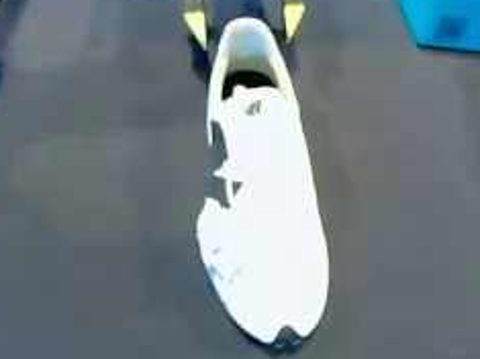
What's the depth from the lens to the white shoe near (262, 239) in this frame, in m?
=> about 0.329 m
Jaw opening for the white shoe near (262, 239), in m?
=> about 0.092 m
